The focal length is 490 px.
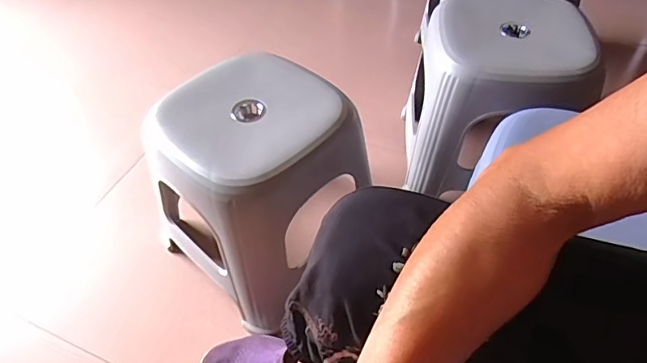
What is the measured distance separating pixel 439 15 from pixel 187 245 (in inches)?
21.82

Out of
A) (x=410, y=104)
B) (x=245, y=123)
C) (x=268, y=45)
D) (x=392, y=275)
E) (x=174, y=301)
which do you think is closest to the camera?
(x=392, y=275)

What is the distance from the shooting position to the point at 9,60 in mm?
2011

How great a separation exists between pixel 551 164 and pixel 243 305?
58.2cm

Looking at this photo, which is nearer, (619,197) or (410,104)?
(619,197)

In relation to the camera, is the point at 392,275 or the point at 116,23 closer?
the point at 392,275

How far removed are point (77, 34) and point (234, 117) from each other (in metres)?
1.71

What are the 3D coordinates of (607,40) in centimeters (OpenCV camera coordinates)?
(85.3, -42.4, 148.2)

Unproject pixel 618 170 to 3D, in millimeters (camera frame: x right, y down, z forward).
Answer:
(143, -5, 240)

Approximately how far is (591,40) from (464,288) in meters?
0.67

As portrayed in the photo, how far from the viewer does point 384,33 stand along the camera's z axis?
1689mm

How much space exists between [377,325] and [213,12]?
77.83 inches

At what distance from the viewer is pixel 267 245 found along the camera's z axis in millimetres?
683

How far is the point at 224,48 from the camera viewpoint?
2085mm

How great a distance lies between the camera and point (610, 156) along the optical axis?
0.24 m

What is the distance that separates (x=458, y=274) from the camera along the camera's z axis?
26.6cm

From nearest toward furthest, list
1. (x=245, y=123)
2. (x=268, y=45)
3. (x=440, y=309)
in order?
(x=440, y=309) → (x=245, y=123) → (x=268, y=45)

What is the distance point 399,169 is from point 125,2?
1.61m

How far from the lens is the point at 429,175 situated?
0.89 m

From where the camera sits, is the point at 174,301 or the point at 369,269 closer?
the point at 369,269

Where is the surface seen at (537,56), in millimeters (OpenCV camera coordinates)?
(338, -197, 778)

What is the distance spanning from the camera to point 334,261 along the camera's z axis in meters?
0.34

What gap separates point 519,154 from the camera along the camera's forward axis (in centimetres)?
29.0
